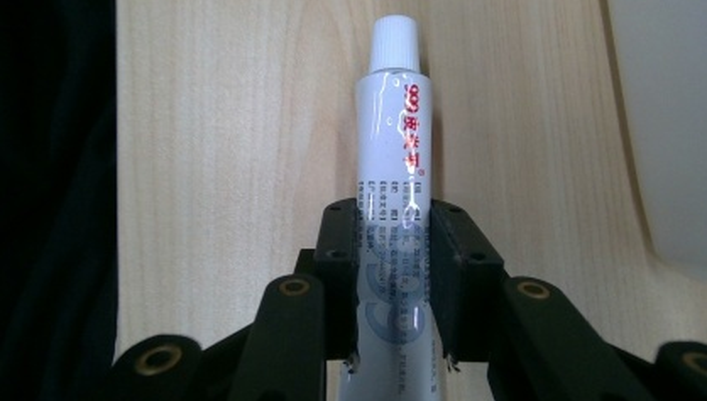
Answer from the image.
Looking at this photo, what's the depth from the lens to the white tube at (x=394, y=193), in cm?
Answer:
The white tube at (x=394, y=193) is at a depth of 8.1 cm.
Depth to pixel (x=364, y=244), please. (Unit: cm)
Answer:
From where the picture was taken, pixel (x=364, y=244) is about 8.2 cm away.
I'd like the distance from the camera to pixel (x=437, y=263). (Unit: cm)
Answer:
The distance between the lens and pixel (x=437, y=263) is 7.8 cm.
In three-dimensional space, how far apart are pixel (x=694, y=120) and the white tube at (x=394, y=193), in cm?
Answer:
Between pixel (x=694, y=120) and the white tube at (x=394, y=193), the distance is 7.6 cm.
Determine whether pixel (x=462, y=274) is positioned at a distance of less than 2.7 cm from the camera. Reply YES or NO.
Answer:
NO
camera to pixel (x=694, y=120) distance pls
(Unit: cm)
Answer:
The depth of pixel (x=694, y=120) is 8.8 cm.
